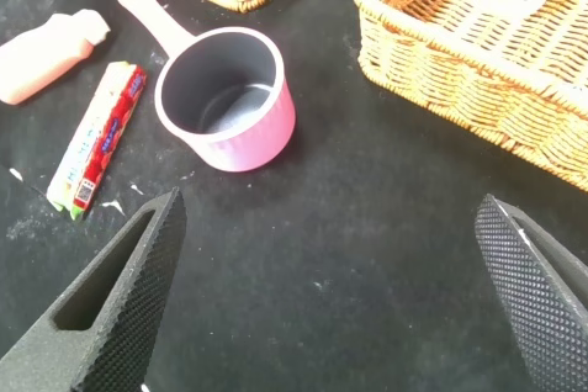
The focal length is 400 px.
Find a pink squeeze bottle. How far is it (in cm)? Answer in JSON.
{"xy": [40, 56], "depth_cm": 34.9}
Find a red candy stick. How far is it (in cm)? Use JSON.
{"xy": [96, 136], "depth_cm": 31.3}
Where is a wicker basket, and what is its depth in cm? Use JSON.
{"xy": [524, 74], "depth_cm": 19.8}
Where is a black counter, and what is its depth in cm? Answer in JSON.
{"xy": [379, 322], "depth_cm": 24.2}
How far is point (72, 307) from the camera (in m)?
0.085
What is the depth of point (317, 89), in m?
0.304
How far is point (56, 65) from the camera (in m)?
0.353
